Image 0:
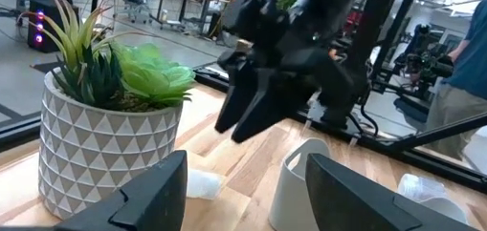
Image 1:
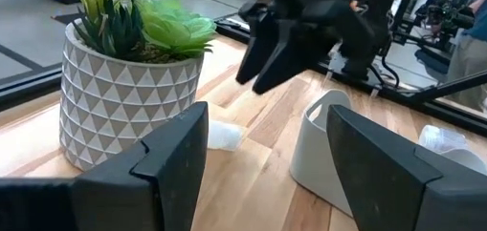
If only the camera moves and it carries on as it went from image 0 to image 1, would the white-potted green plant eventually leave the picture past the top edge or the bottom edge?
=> the top edge
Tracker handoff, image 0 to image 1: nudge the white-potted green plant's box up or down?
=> up
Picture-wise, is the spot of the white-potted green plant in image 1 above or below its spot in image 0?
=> above
